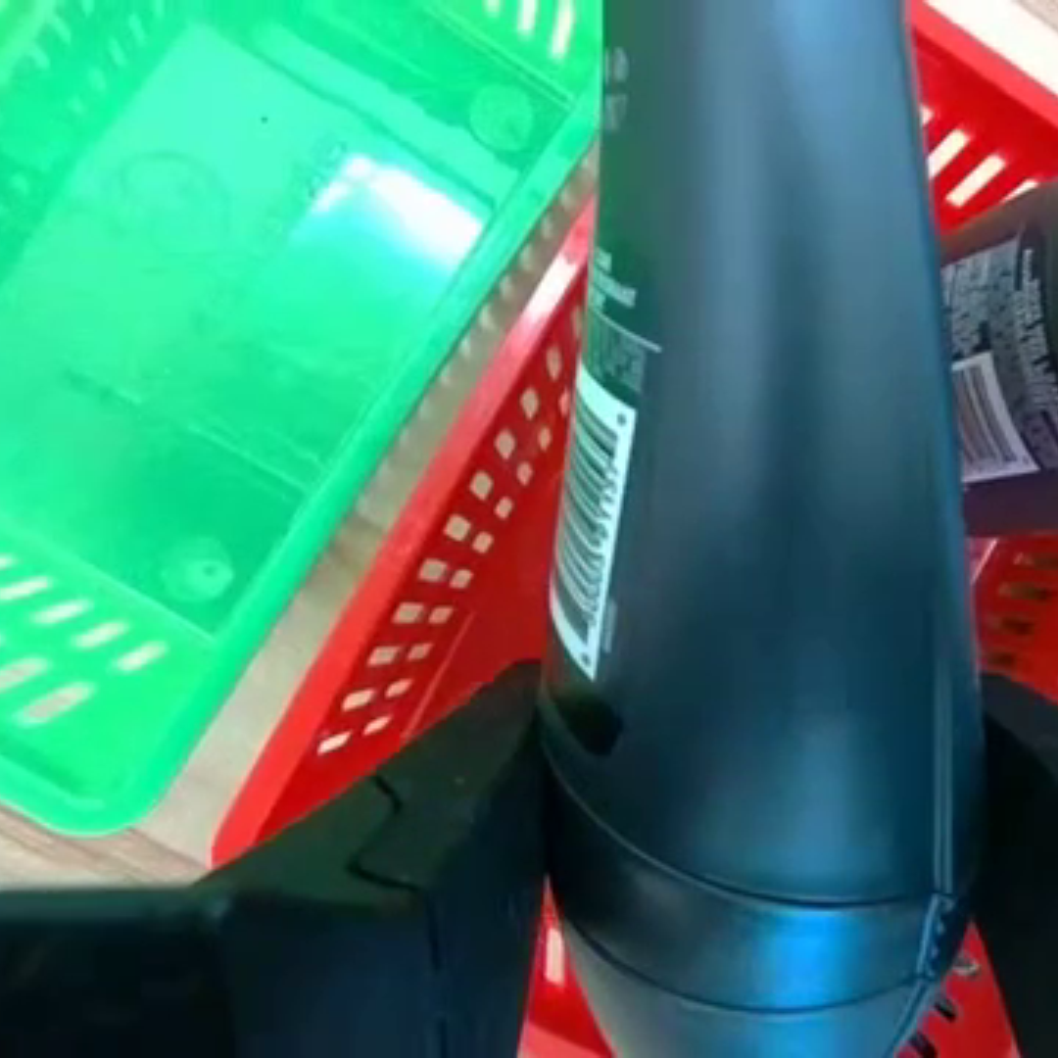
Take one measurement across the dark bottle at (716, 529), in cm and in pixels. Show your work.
True size ≈ 3.0 cm
Edge pixels: (562, 529), (962, 529)
Apparent size = 962 − 562 = 400 px
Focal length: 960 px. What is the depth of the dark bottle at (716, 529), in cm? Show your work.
Distance from the camera = focal length × true size / apparent size = 960 × 3.0 / 400 = 7.2 cm
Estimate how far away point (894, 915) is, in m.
0.07
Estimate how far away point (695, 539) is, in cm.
6.4
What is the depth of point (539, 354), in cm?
13.0
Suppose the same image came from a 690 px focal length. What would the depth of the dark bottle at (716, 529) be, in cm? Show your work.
Distance from the camera = focal length × true size / apparent size = 690 × 3.0 / 400 = 5.2 cm
